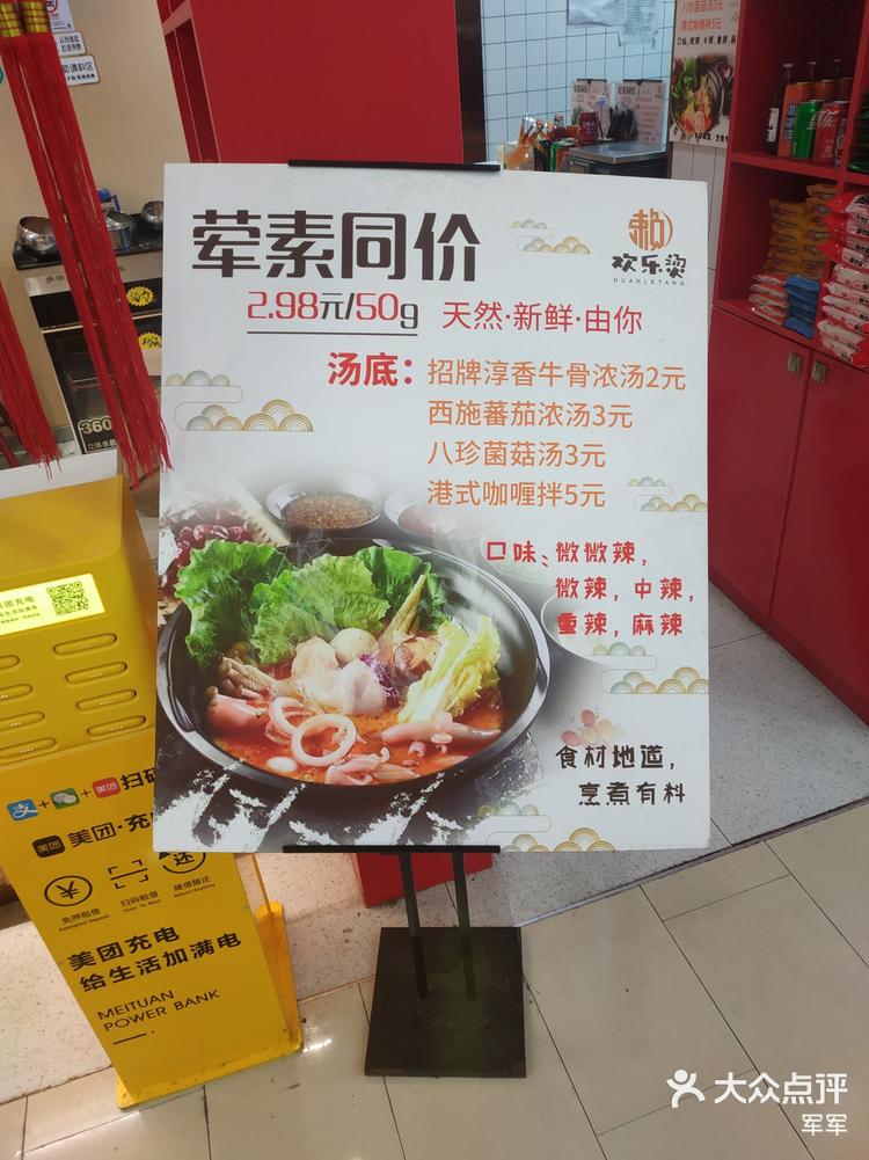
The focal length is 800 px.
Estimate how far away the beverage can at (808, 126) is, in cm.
181.5
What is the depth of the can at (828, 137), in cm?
173.6
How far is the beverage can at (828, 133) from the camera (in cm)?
173.6
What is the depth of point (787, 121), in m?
1.846
